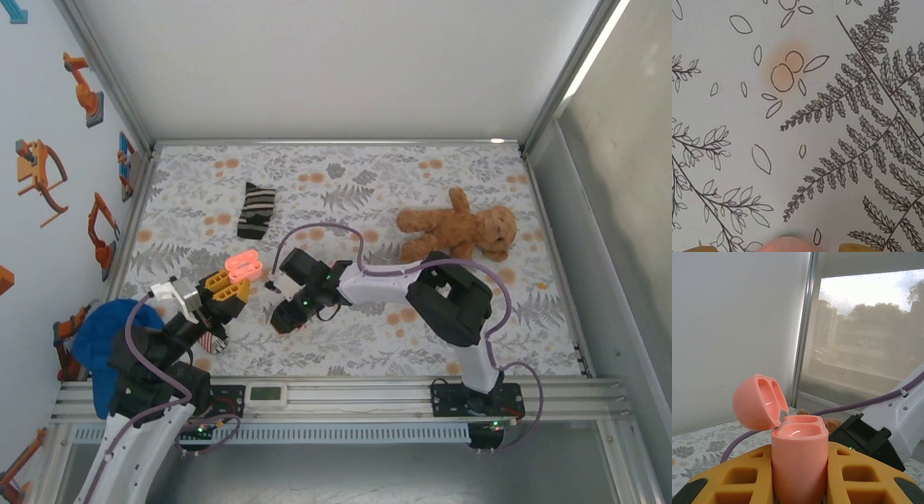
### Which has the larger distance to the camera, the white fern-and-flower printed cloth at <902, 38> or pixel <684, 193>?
pixel <684, 193>

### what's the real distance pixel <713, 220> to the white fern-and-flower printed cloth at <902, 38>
around 3 inches

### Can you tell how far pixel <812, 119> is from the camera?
around 5 inches

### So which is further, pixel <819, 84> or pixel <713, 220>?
pixel <713, 220>

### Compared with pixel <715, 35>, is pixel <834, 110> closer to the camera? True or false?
true

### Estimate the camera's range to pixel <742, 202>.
around 5 inches

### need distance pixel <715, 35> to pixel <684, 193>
around 2 inches

